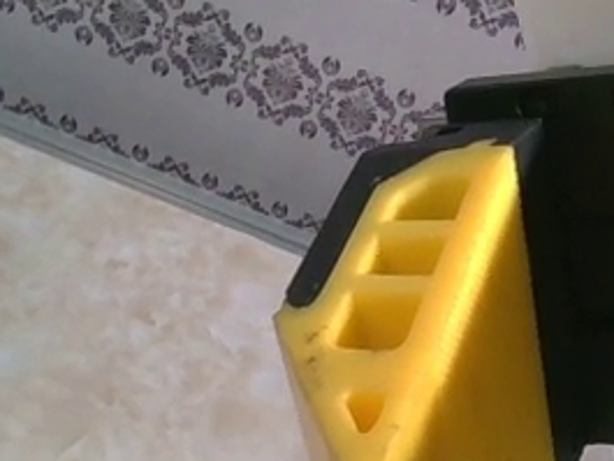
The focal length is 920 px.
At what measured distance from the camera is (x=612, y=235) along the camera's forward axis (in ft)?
0.490

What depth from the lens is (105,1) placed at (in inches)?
27.68

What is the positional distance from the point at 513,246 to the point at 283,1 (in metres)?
0.566

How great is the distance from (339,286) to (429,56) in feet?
1.843

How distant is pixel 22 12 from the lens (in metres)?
0.725

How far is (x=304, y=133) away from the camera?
719 millimetres

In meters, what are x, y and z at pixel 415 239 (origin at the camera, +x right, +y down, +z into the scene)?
(0.015, 0.001, 0.124)

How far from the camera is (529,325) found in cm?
13.2

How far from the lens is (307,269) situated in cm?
12.7

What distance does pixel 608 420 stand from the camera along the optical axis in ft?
0.524

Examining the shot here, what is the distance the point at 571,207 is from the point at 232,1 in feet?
1.827

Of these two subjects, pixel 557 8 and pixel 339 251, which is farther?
pixel 557 8

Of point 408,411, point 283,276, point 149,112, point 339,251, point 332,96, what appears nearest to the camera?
point 408,411

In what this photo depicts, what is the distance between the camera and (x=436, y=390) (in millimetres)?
103

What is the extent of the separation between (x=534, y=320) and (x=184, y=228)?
527 mm

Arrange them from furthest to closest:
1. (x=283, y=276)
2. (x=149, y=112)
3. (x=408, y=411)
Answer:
1. (x=149, y=112)
2. (x=283, y=276)
3. (x=408, y=411)

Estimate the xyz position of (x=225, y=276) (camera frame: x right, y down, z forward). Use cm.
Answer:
(-5.2, 3.2, 62.2)

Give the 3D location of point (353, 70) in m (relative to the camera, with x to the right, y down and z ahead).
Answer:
(0.036, -0.116, 0.681)

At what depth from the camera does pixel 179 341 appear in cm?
56.3

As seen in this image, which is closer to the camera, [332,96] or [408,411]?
[408,411]

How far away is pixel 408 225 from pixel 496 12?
1.770 feet

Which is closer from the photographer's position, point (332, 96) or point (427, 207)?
point (427, 207)

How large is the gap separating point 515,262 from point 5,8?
670 mm
